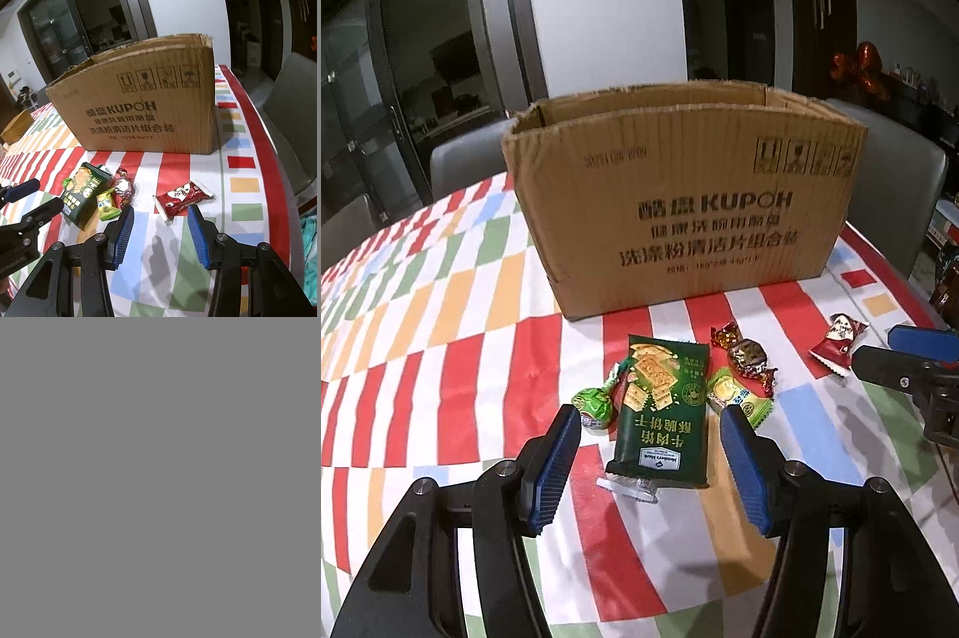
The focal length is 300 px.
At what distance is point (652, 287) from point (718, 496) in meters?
0.148

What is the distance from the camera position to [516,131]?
0.478 feet

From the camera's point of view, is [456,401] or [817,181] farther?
[456,401]

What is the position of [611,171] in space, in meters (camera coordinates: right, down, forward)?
(-0.015, -0.078, 0.146)

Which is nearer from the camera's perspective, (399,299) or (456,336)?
(456,336)

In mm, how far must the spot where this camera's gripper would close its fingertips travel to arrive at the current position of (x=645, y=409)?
24

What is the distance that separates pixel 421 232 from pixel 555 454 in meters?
0.535

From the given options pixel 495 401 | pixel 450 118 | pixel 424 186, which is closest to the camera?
pixel 495 401

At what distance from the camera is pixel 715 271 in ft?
0.712

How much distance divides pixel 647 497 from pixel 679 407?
5.3 centimetres

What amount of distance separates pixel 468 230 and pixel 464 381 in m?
0.268

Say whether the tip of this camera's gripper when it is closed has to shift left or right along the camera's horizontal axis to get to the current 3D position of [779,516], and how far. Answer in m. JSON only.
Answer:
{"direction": "right", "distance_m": 0.030}

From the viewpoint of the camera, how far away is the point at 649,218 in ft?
0.566

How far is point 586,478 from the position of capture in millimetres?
156

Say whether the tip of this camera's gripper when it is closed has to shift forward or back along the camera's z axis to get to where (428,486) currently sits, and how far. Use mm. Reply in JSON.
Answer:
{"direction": "back", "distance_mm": 68}

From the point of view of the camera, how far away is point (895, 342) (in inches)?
5.52

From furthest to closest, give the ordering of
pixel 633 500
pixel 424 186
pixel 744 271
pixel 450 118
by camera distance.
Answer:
1. pixel 450 118
2. pixel 424 186
3. pixel 744 271
4. pixel 633 500

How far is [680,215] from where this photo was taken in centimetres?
17.4

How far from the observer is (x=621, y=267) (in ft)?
0.657

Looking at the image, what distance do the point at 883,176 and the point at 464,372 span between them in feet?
2.587

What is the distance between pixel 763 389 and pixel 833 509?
0.126 m

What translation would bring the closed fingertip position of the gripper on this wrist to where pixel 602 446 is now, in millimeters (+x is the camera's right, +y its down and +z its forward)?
(-27, 35, 41)

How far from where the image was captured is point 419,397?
0.203 meters

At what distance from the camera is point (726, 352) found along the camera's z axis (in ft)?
0.668

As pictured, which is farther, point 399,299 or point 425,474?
point 399,299

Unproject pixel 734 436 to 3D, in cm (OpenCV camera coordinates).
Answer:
(3.3, 4.1, 9.6)

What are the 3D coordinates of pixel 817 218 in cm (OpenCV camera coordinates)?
(12.9, -7.5, 18.5)
